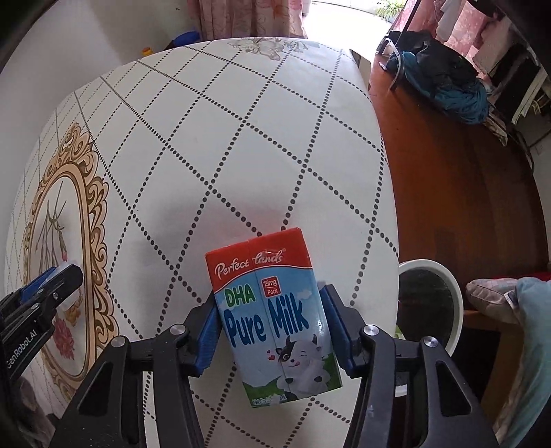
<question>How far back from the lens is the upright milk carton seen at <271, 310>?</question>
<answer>88 millimeters</answer>
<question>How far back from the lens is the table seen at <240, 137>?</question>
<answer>148 millimeters</answer>
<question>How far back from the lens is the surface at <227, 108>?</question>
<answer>156 millimeters</answer>
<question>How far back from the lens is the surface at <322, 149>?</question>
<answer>146 millimeters</answer>
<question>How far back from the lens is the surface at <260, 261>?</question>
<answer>93 millimeters</answer>
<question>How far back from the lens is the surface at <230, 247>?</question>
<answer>96 millimeters</answer>
